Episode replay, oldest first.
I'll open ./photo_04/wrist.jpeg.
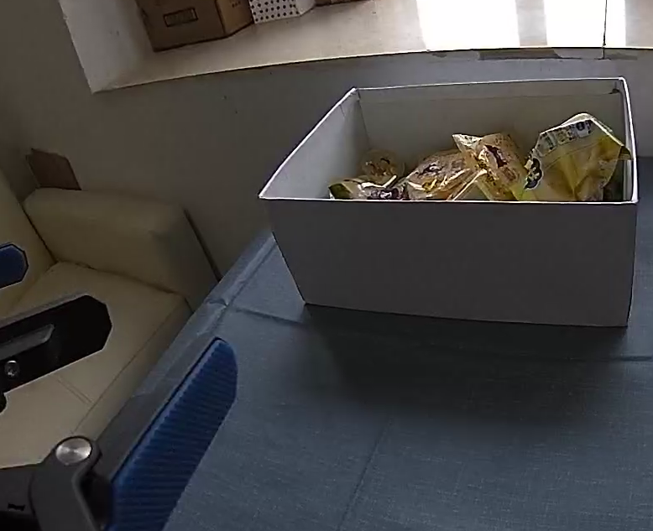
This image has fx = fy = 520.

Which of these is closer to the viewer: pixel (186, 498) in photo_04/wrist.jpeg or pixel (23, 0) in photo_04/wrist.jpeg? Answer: pixel (186, 498) in photo_04/wrist.jpeg
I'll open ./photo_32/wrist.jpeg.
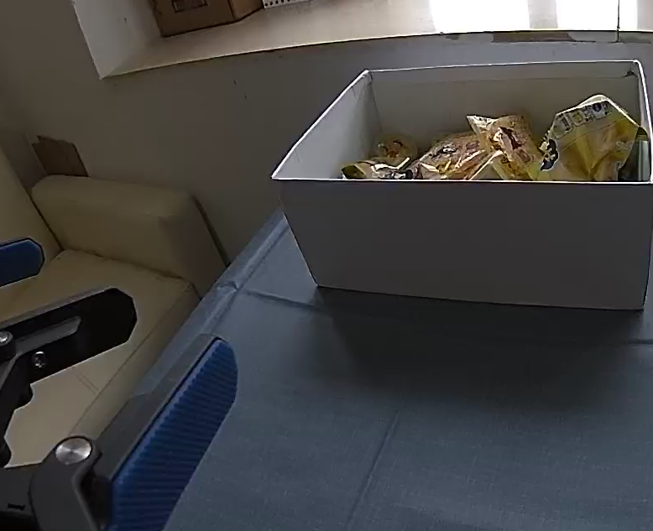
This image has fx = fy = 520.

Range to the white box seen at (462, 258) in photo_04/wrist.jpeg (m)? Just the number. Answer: 0.365
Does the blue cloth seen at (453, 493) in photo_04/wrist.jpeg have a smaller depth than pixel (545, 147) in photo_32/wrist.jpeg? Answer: yes
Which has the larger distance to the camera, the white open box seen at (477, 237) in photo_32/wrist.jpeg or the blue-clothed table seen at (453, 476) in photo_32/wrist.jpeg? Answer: white open box
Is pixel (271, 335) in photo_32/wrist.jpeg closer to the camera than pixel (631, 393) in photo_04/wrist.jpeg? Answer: no
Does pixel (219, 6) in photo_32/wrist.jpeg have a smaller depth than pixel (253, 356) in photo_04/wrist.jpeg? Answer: no
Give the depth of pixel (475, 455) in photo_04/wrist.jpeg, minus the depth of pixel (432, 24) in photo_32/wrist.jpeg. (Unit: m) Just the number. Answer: -0.254
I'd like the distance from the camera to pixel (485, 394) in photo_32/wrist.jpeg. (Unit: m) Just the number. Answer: 0.341
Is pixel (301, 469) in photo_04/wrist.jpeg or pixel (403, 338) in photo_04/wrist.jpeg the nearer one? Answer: pixel (301, 469) in photo_04/wrist.jpeg
